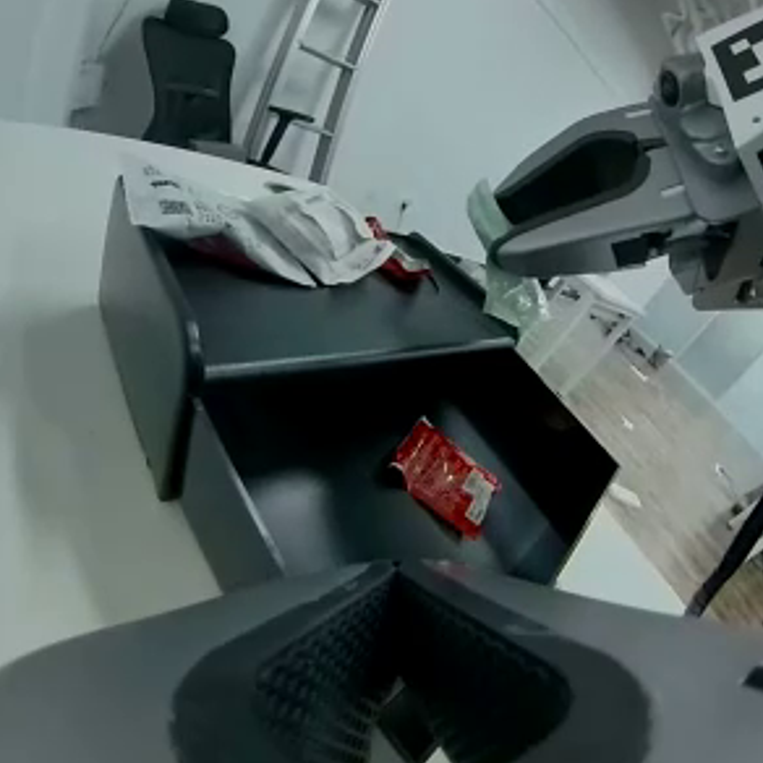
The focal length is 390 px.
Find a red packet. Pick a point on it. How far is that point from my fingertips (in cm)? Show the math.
Where the fingertips would meet: pixel (421, 551), depth ≈ 11.0 cm
Red packet: pixel (445, 476), depth ≈ 22.9 cm
Forward = object depth - fingertip depth = 22.9 - 11.0 = 11.9 cm
Right of the fingertips ≈ 2.2 cm
Down from the fingertips ≈ 1.0 cm
Total distance = sqrt(forward^2 + right^2 + down^2) = sqrt(11.9^2 + 2.2^2 + 1.0^2) = 12.1 cm
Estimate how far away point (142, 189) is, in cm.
14.5
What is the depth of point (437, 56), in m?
2.123
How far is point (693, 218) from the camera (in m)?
0.138
